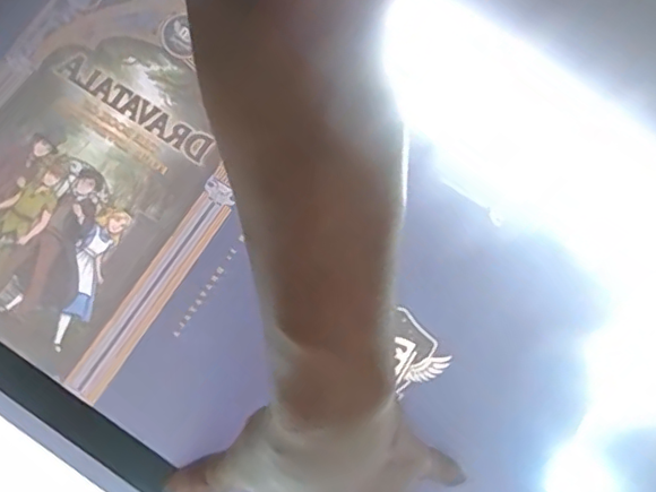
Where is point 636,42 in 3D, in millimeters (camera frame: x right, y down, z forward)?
(311, -212, 728)

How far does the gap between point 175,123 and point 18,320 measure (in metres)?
0.164

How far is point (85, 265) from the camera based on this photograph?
1.281ft

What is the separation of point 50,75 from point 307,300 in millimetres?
276

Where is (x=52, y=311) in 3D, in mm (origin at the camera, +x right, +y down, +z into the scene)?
(-173, 41, 379)

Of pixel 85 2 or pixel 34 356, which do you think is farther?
pixel 85 2

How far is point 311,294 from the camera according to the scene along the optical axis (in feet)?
0.866

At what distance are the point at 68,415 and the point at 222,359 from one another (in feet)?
0.322

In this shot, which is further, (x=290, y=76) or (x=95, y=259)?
(x=95, y=259)

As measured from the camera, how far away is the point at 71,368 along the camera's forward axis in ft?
1.226

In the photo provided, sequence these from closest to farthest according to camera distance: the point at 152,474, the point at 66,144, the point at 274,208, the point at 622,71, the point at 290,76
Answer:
the point at 290,76
the point at 274,208
the point at 152,474
the point at 66,144
the point at 622,71

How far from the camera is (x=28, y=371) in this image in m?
0.368

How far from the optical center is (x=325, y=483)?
30.1 centimetres

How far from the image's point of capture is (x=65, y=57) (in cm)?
42.2

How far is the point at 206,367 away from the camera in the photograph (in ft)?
1.273

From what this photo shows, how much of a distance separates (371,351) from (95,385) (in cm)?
19.3

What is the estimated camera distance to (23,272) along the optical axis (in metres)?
0.382

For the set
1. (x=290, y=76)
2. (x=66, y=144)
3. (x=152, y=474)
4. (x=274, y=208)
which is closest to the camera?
(x=290, y=76)

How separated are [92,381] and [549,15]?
0.644 metres

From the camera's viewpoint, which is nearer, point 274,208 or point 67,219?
point 274,208

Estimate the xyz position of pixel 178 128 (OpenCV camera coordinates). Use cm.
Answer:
(-10.4, -7.9, 42.5)

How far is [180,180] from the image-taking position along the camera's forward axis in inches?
16.46

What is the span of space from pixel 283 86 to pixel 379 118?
0.037m
